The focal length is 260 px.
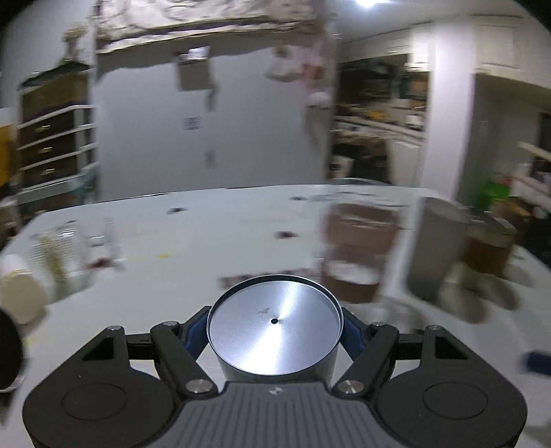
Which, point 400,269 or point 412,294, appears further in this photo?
point 400,269

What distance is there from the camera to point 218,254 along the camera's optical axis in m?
0.35

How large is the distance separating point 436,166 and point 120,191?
209.7cm

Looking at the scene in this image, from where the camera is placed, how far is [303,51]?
0.90m

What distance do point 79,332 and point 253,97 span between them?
110.6 centimetres

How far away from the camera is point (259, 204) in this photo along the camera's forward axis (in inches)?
20.00

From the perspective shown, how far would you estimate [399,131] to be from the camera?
196.4 cm

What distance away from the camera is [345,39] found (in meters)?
2.26

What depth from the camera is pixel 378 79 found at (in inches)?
99.53

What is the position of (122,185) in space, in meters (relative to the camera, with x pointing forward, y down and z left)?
(1.029, -0.310, 0.719)

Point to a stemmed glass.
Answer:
(65, 254)

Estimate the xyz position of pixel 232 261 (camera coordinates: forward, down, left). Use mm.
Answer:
(334, 13, 55)

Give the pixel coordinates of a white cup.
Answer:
(17, 293)

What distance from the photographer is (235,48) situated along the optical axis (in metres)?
0.84

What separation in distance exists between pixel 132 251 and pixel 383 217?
1.098 feet

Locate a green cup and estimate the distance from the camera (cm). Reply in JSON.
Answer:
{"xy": [274, 336], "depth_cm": 11.6}

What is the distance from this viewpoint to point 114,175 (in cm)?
99.4

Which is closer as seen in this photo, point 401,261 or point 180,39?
point 401,261

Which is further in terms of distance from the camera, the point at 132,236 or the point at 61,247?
the point at 132,236

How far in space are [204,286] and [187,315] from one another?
0.05 meters
